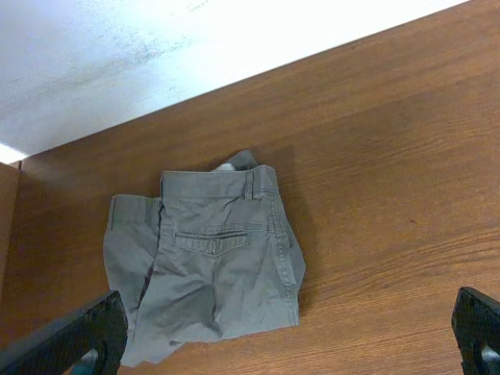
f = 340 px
How far ahead, along the approach direction, is the grey cloth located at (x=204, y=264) from the gripper fingers, in centimeters? Reply in plain English.
Along the gripper's pointing direction, the grey cloth lies ahead of the fingertips by 31.6 centimetres.
Horizontal alignment with the grey cloth requires moving which way, left or right? Reply in plain English.
Relative to the gripper, the grey cloth is on the left.
